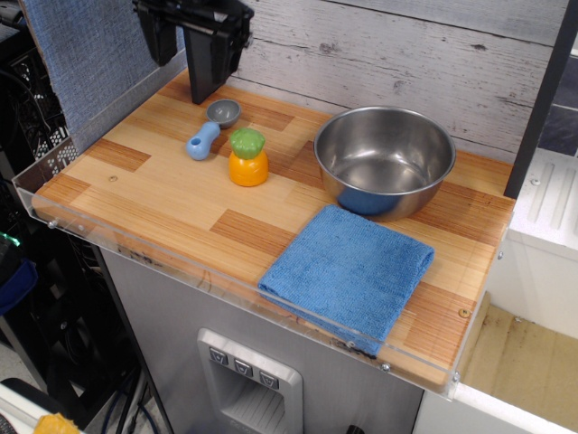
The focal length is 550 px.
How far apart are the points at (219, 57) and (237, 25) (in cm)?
2.9
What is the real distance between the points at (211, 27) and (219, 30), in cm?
0.6
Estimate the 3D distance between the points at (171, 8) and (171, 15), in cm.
0.7
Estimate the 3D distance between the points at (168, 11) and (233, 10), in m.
0.06
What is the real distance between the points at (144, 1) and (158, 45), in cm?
3.5
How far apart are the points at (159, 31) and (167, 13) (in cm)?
1.8
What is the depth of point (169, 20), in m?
0.44
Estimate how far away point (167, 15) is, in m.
0.43
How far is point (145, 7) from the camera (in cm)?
42.7
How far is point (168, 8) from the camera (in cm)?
43.5
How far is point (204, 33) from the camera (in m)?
0.43
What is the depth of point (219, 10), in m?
0.41
